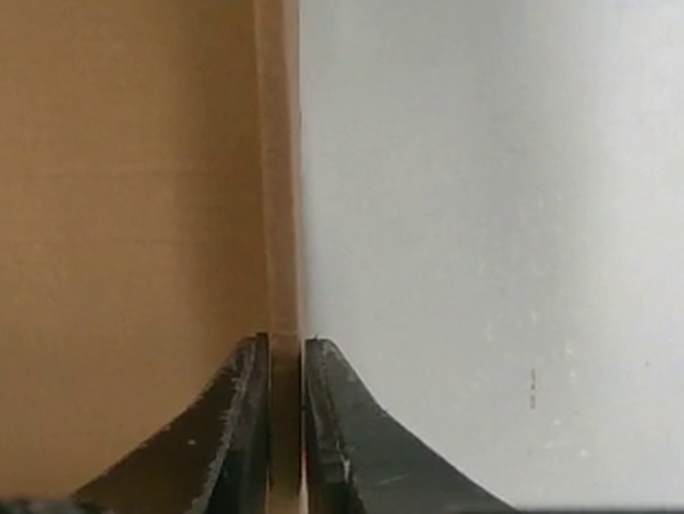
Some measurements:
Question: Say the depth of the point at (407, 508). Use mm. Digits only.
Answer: 78

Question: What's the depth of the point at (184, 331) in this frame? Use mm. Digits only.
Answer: 195

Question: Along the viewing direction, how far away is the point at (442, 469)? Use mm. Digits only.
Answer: 91

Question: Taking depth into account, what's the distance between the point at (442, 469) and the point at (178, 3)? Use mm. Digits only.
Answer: 132

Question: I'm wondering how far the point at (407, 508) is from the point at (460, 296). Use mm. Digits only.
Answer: 122

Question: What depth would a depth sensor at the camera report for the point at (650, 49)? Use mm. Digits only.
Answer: 191

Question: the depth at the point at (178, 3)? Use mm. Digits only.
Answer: 186

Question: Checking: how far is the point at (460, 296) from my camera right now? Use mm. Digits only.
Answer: 197

